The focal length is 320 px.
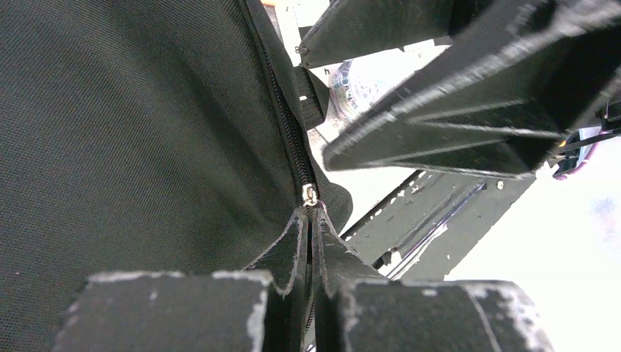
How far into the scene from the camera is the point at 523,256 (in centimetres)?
40.0

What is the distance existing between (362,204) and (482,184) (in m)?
0.16

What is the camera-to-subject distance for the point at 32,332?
0.17m

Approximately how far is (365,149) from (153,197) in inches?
5.69

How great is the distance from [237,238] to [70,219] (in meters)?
0.10

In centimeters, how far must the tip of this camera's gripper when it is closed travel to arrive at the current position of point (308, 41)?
8.5

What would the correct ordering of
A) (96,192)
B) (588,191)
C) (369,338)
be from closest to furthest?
1. (369,338)
2. (96,192)
3. (588,191)

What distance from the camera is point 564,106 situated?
9.8 cm

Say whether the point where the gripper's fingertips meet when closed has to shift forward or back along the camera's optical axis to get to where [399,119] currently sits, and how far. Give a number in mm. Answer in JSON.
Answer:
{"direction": "back", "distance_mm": 42}

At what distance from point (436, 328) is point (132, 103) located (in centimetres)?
20.7

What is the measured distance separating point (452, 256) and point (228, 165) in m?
0.27

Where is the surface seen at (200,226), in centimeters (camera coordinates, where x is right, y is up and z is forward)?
(-7.7, -3.3, 21.2)

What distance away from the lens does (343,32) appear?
0.15 m

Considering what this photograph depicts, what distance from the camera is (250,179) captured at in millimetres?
219

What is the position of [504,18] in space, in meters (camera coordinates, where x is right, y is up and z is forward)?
(0.049, 0.041, 0.081)

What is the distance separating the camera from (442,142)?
122 millimetres

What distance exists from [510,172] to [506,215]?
314mm

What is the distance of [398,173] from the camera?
32.7cm

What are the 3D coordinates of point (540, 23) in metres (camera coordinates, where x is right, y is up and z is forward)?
(0.053, 0.037, 0.075)

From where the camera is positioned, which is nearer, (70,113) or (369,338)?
(369,338)

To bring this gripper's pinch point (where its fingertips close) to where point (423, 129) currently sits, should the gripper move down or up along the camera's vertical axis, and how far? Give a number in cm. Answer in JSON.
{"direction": "up", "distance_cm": 3.6}

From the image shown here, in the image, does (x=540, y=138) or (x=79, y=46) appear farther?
(x=79, y=46)

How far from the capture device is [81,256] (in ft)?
0.59

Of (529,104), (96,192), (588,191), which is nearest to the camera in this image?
(529,104)

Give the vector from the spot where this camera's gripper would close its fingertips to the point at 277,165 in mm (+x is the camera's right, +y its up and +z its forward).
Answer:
(-24, 27, 67)

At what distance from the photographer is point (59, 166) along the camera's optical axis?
0.17m

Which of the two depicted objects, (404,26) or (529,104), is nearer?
(529,104)
